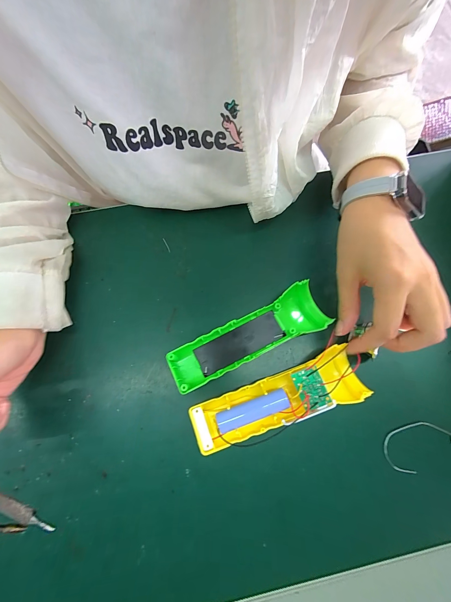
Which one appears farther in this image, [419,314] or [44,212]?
[44,212]

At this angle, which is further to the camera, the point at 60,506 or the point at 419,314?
the point at 60,506

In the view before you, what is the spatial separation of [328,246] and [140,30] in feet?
0.797

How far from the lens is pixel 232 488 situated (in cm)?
22.8

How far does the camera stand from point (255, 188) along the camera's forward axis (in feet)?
0.732

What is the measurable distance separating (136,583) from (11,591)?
0.334 feet

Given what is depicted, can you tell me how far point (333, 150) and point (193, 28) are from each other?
177 mm

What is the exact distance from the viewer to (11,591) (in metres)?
0.204

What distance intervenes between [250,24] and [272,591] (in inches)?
16.03

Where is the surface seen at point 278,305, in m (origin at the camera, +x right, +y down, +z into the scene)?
(0.053, 0.005, 0.249)

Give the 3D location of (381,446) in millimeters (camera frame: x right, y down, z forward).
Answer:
(149, 139, 236)

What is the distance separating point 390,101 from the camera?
22.2cm

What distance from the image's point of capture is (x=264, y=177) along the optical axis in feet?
0.695

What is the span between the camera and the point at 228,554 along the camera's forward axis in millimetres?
216

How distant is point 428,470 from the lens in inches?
9.14

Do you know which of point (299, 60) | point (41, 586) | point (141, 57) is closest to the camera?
point (299, 60)

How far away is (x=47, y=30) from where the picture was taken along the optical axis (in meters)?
0.160

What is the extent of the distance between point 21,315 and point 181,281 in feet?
0.477

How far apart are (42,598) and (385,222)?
41.5cm

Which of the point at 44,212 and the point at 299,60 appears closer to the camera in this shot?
the point at 299,60

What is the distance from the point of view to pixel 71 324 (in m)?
0.260

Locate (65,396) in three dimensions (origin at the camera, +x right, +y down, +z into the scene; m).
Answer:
(-0.158, 0.095, 0.246)

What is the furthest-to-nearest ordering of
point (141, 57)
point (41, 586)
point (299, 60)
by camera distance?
1. point (41, 586)
2. point (141, 57)
3. point (299, 60)
